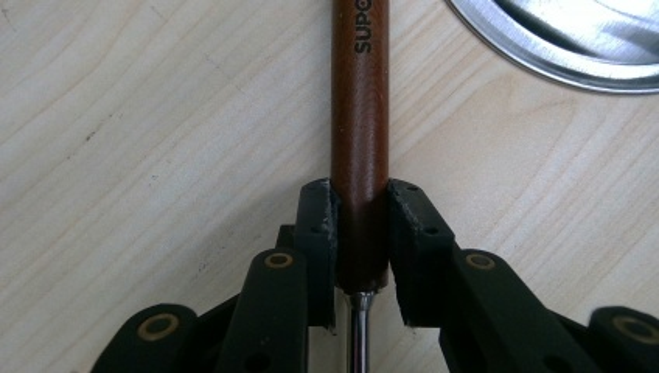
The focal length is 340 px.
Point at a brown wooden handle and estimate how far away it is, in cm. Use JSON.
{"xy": [359, 38], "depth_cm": 9.0}
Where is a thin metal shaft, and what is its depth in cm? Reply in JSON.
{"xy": [359, 299], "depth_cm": 8.8}
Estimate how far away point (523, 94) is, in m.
0.118
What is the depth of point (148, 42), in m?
0.118
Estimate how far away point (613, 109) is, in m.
0.117
